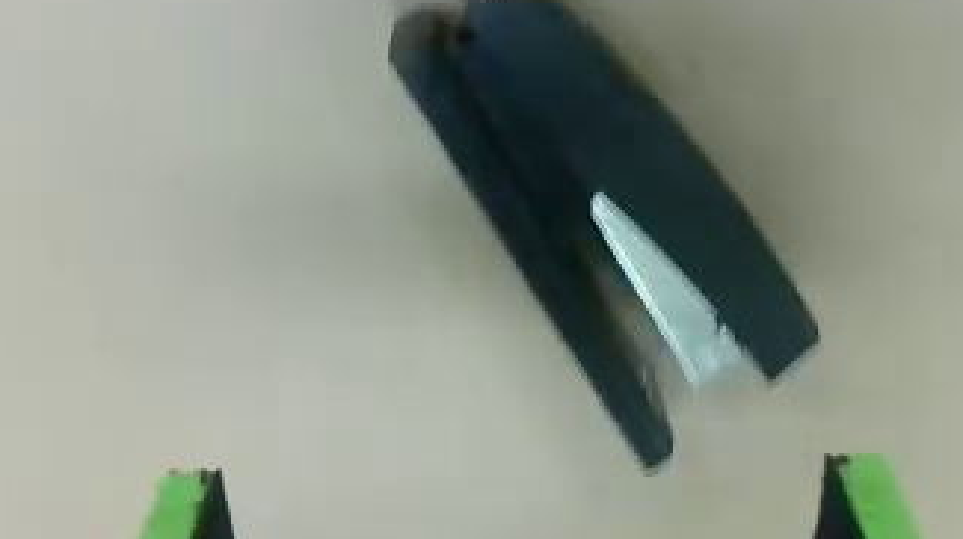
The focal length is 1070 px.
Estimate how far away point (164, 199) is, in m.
0.257
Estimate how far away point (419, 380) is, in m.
0.278
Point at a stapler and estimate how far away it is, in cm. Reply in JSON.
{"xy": [570, 155], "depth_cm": 22.0}
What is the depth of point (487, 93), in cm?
21.6
